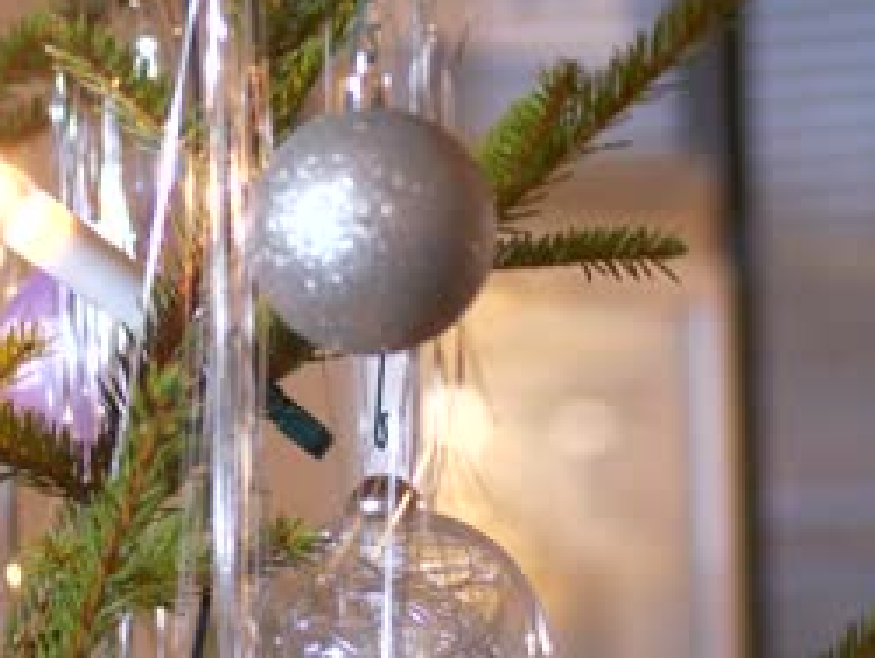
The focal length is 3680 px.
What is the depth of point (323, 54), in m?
0.98
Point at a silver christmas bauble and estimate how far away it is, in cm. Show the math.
Position in the image: (372, 232)
Edge pixels: (285, 320), (456, 141)
Apparent size = sqrt((456 - 285)^2 + (320 - 141)^2) = 248 px
True size ≈ 5.7 cm
Distance from the camera = focal length * true size / apparent size = 3680 * 5.7 / 248 = 84.6 cm
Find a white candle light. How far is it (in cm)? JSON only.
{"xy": [40, 229], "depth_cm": 95.2}
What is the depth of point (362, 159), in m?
0.86
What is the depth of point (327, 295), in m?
0.85
